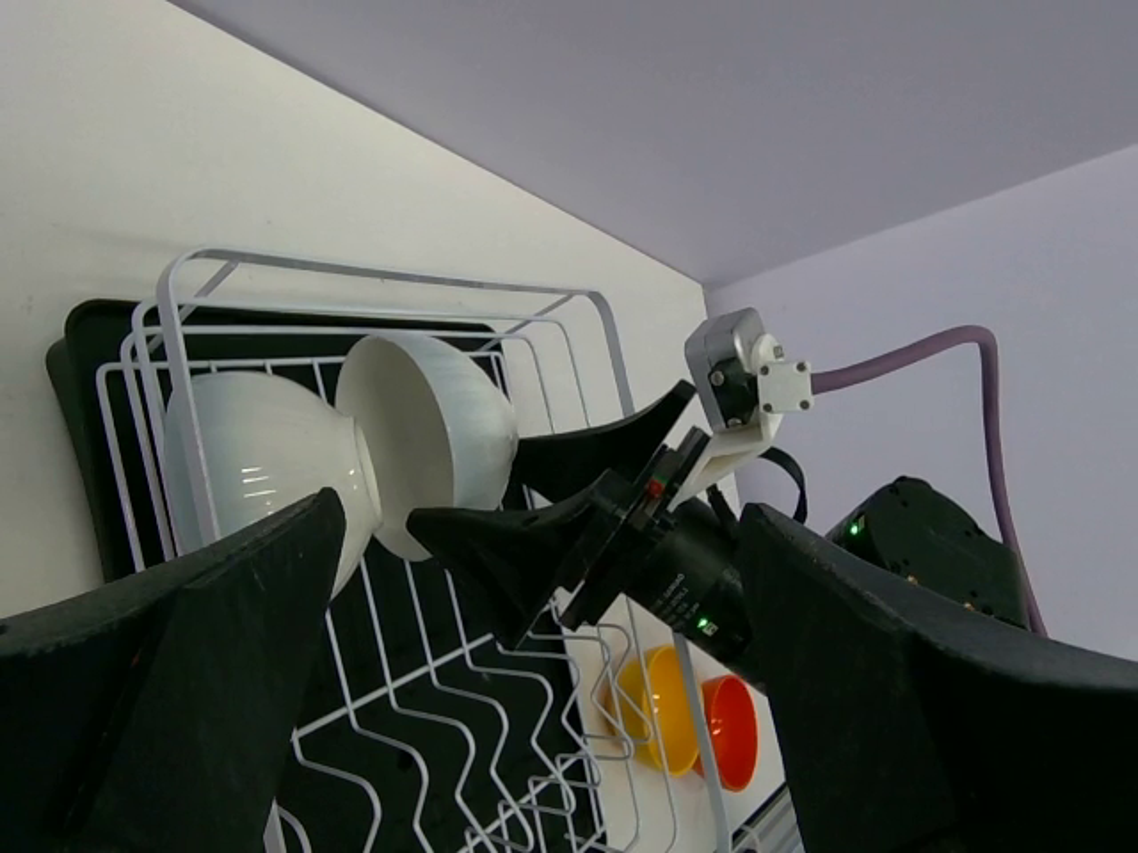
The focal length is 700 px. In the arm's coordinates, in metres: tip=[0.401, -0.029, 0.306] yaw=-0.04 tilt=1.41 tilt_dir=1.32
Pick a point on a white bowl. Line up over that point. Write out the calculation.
White bowl: at (432, 416)
Where the gripper would land: (51, 627)
Gap right in the image ≈ 0.083 m
Gap up in the image ≈ 0.094 m
Image right, in the arm's axes = (cos(yaw), sin(yaw)) = (cos(-0.04), sin(-0.04)) = (0.999, -0.040)
Image up, in the arm's axes = (-sin(yaw), cos(yaw)) = (0.040, 0.999)
Move = gap right * image right + gap up * image up = 0.083 * (0.999, -0.040) + 0.094 * (0.040, 0.999) = (0.087, 0.091) m
Target = tip + move = (0.401, -0.029) + (0.087, 0.091) = (0.488, 0.062) m
Distance to move = sqrt(0.087^2 + 0.091^2) = 0.126 m
Lined up to begin with (within 0.02 m)? 0.126 >= 0.02, so no
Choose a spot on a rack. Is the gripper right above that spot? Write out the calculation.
Rack: at (591, 798)
Where the gripper would land: (51, 627)
Gap right in the image ≈ 0.361 m
Gap up in the image ≈ -0.082 m
Image right, in the arm's axes = (cos(yaw), sin(yaw)) = (cos(-0.04), sin(-0.04)) = (0.999, -0.040)
Image up, in the arm's axes = (-sin(yaw), cos(yaw)) = (0.040, 0.999)
Move = gap right * image right + gap up * image up = 0.361 * (0.999, -0.040) + (-0.082) * (0.040, 0.999) = (0.357, -0.096) m
Target = tip + move = (0.401, -0.029) + (0.357, -0.096) = (0.758, -0.125) m
Distance to move = sqrt(0.357^2 + (-0.096)^2) = 0.370 m
Lined up (within 0.02 m)? 0.370 >= 0.02, so no
